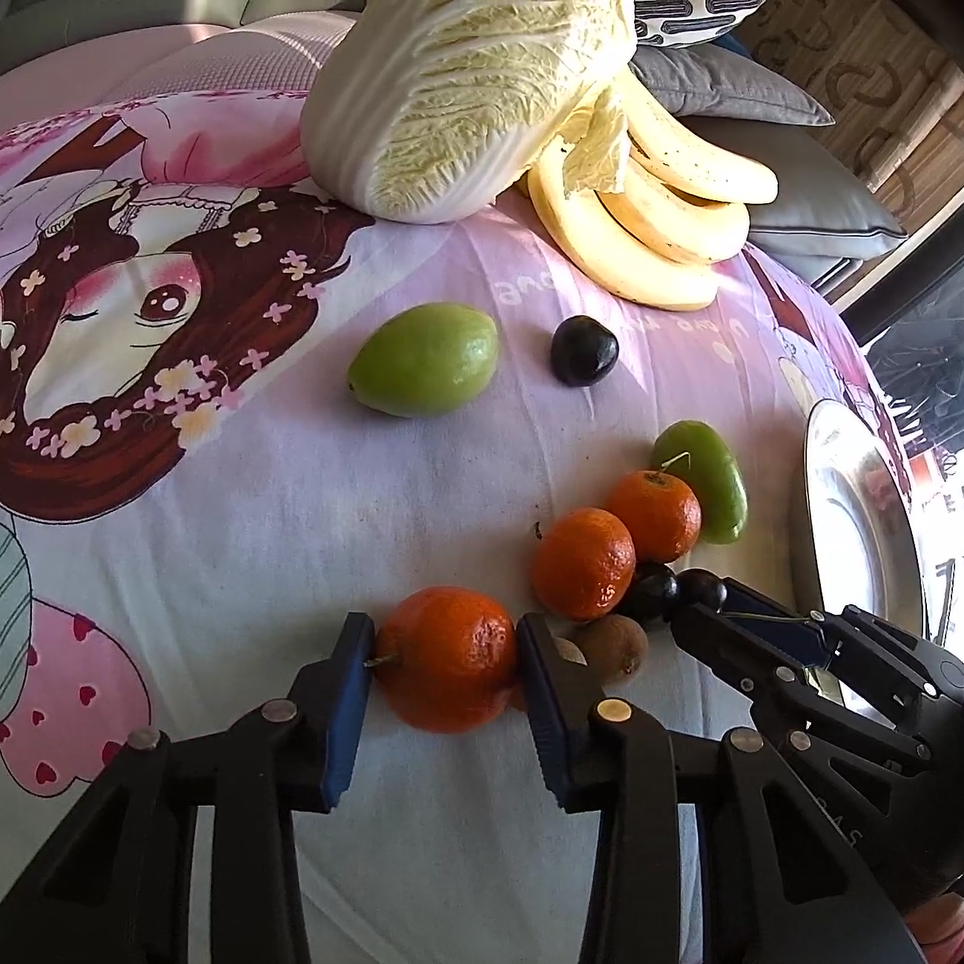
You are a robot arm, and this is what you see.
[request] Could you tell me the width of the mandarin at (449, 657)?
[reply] around 31 mm
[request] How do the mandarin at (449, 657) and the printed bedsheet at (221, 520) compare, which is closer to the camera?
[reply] the mandarin
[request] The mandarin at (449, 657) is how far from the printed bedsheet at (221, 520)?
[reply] around 80 mm
